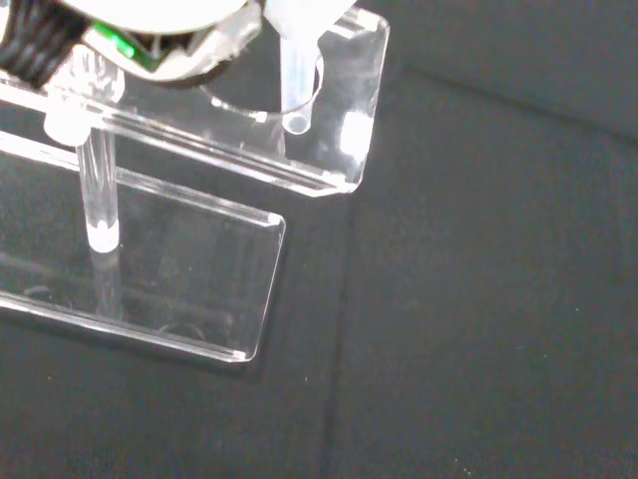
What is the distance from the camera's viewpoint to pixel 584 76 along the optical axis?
21.19 inches

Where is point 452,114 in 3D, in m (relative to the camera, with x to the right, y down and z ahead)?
(0.101, -0.098, 0.475)

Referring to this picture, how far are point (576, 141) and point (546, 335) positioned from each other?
0.18 metres

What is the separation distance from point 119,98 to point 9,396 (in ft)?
0.65

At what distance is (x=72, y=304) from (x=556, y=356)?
0.996 ft

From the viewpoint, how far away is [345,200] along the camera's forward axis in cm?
41.3

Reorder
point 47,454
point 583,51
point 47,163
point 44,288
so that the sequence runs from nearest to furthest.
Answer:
1. point 47,454
2. point 44,288
3. point 47,163
4. point 583,51

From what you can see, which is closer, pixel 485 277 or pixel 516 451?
pixel 516 451

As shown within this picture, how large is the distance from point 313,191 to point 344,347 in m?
0.19

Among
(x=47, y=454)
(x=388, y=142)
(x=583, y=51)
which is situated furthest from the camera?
(x=583, y=51)

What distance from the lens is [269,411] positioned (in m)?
0.34

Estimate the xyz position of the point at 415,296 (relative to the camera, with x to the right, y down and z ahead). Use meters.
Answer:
(0.061, 0.037, 0.396)

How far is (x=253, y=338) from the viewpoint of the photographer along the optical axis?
13.93 inches

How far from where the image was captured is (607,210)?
477 millimetres

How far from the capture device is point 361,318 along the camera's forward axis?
0.38 m

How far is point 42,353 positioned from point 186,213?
113 mm

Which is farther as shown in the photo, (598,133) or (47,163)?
(598,133)

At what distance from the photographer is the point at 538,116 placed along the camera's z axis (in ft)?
1.64

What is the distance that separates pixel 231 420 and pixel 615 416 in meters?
0.25

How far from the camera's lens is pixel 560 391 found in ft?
1.30

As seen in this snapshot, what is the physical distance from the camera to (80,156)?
26.3cm

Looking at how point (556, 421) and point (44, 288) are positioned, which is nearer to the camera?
point (44, 288)

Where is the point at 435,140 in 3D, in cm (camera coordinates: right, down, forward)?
(8.5, -7.6, 45.8)
